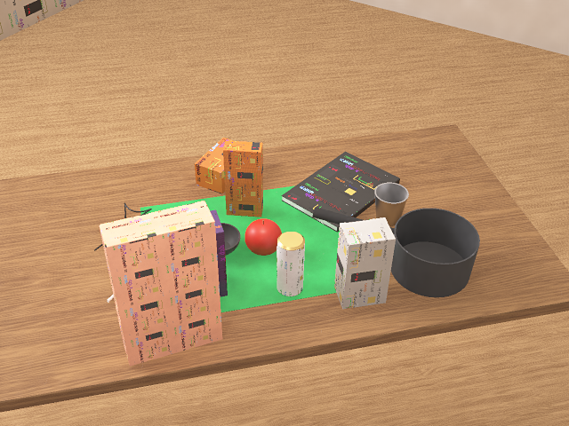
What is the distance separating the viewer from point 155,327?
1227 millimetres

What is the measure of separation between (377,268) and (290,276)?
169mm

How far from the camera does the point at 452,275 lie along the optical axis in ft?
4.494

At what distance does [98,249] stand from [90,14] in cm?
301.4

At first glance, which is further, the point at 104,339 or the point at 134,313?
the point at 104,339

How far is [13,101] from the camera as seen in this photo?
3.381 m

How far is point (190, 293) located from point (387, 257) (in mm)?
371

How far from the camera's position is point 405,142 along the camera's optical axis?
72.00 inches

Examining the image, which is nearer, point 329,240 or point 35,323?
point 35,323

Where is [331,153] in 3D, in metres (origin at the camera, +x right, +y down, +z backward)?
(0.118, -0.150, -1.784)

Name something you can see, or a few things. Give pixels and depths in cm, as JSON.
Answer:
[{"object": "can", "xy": [290, 264], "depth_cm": 133.9}]

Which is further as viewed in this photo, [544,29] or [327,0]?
[327,0]

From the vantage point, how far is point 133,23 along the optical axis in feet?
13.309

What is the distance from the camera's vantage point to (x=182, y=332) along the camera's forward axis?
4.142 ft

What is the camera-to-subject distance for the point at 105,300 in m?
1.388

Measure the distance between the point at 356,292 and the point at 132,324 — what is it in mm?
428

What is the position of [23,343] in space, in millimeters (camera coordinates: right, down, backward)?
(-483, 243, -1302)

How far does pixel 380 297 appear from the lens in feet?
4.523
